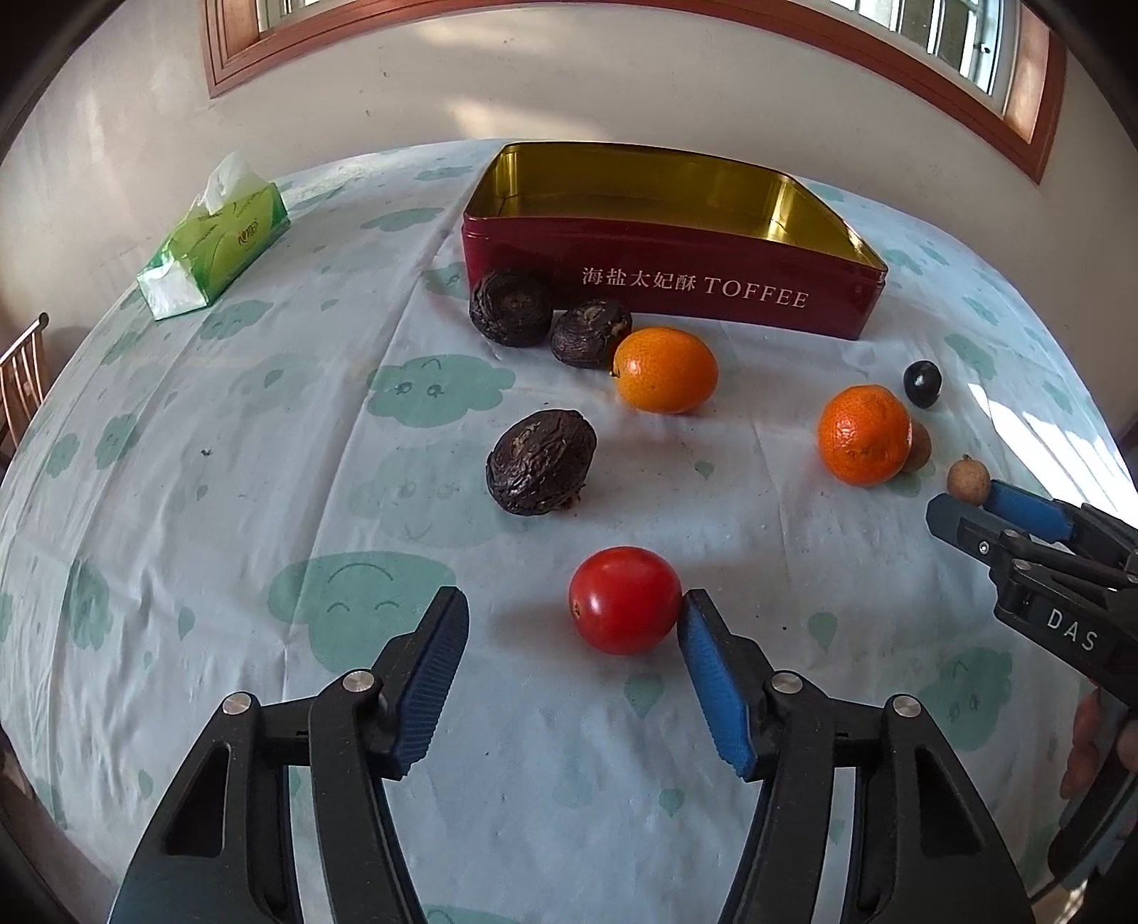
Operator: If the dark round fruit at pixel (511, 306) were nudged slightly rightward in the image, would it get farther sideways from the green tissue pack?
Robot: yes
Operator: Which is horizontally closer to the right edge of the image, the red tomato at pixel (626, 595) or the green tissue pack?
Robot: the red tomato
Operator: Does hugging the right side of the frame give more or less clearance from the small brown fruit at pixel (922, 444) than hugging the left side?
Robot: less
Operator: Which of the green tissue pack or the red tomato at pixel (626, 595) leaves more empty space between itself and the top of the image?
Robot: the red tomato
Operator: Of the red tomato at pixel (626, 595) and the small brown fruit at pixel (922, 444), how many sit further right in the photo than the small brown fruit at pixel (922, 444): none or one?
Robot: none
Operator: In a depth image where larger numbers mean farther from the camera, which would have the larger value, the red tomato at pixel (626, 595) or the green tissue pack?
Robot: the green tissue pack
